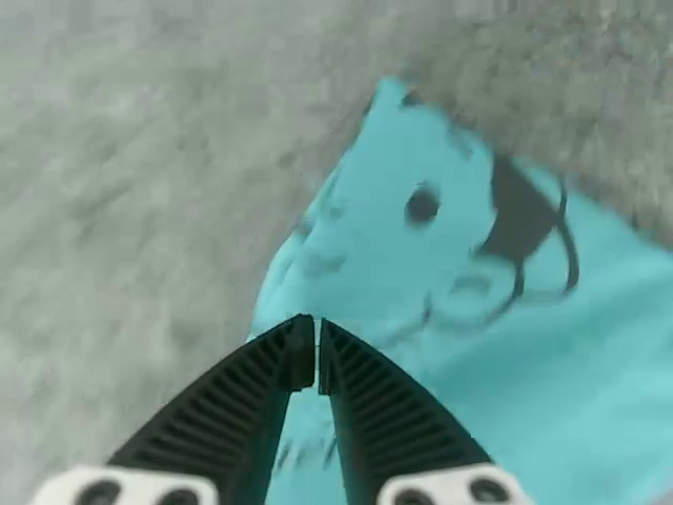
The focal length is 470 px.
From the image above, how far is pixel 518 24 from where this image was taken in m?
0.142

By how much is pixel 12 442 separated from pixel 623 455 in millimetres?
217

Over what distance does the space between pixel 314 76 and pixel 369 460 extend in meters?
0.109

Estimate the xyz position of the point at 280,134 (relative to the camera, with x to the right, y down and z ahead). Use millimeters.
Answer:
(-21, -37, 148)

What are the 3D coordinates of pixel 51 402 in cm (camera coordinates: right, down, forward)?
(-10.4, 5.2, 16.7)

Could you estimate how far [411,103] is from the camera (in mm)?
146

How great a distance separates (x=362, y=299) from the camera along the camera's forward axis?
158 millimetres

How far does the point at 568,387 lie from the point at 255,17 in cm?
15.5

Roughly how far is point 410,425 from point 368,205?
0.077 m

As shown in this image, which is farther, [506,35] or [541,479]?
[541,479]

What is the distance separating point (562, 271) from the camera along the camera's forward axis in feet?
0.514

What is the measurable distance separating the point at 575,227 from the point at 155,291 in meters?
0.140

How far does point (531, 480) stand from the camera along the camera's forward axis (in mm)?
167

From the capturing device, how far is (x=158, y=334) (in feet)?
0.530

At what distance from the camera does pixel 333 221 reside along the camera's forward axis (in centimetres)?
15.3

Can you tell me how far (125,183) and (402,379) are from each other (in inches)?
4.15

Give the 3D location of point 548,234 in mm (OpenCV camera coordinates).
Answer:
(66, -6, 155)

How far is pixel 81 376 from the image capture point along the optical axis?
0.164 metres

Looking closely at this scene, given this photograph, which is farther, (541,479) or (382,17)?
(541,479)

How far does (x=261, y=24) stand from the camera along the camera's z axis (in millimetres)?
140

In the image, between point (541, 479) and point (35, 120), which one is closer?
point (35, 120)
